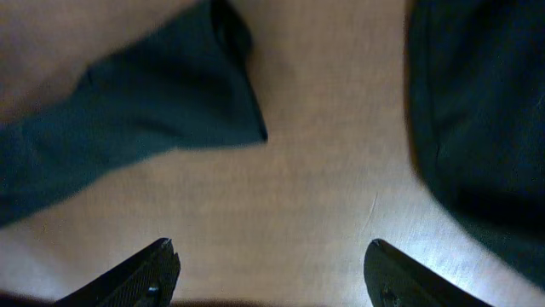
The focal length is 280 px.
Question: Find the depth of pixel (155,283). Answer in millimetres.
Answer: ~81mm

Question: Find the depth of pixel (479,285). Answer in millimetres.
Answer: ~174mm

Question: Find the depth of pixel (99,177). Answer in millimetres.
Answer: ~204mm

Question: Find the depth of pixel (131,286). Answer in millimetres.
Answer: ~67mm

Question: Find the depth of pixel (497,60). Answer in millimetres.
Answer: ~149mm

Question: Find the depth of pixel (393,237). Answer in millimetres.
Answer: ~178mm

